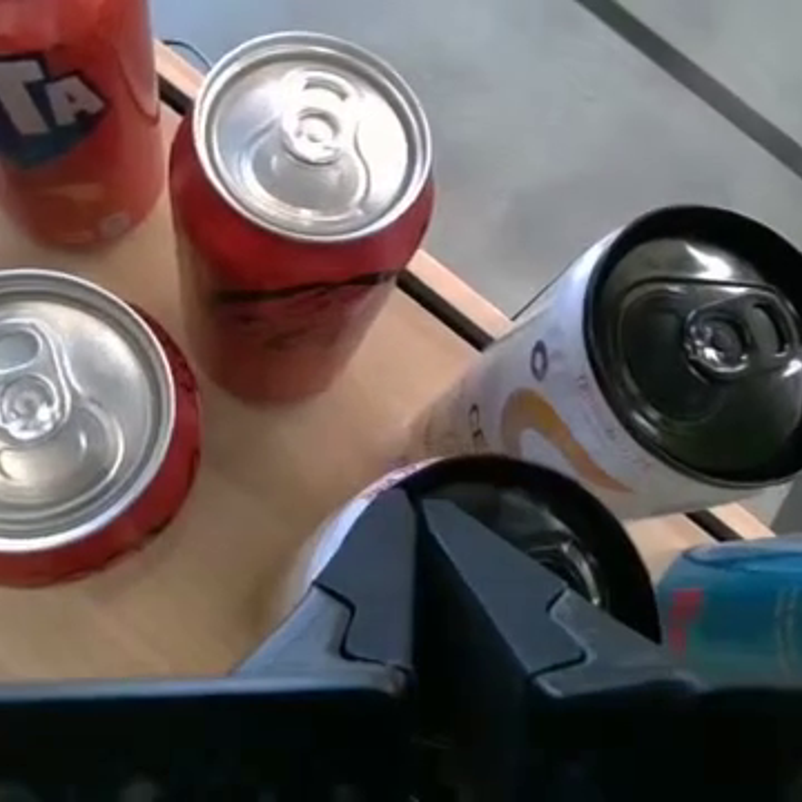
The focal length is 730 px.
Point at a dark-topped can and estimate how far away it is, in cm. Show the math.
Location: (662, 382)
Edge pixels: (548, 293), (745, 496)
Span in the image = √((745 - 548)² + (496 - 293)²) = 283 px
True span ≈ 5.1 cm
Distance = focal length · true span / span in the image = 730 · 5.1 / 283 = 13.2 cm
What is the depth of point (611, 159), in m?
1.460
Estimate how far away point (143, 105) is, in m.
0.220
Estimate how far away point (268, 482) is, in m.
0.268
